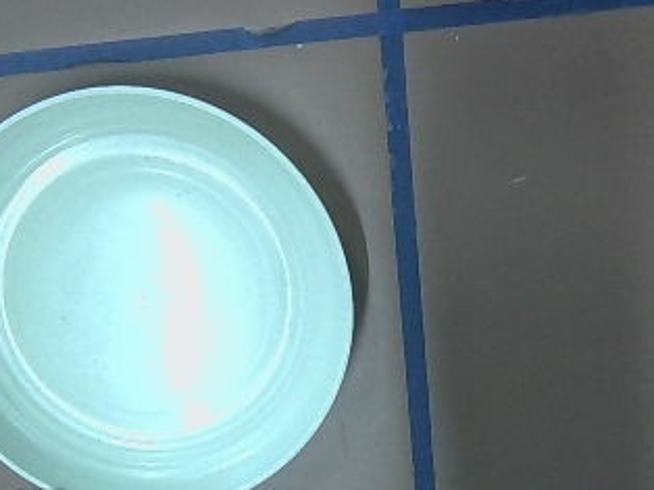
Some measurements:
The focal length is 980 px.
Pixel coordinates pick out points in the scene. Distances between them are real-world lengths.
how far between point (x=200, y=274) and point (x=465, y=276) -> 12.0 cm
Estimate the distance from the camera to point (x=200, y=274). -> 44.3 cm
the depth at point (x=425, y=126)? -> 42.9 cm
Tell me the distance between the camera and point (x=371, y=328). -> 45.0 cm
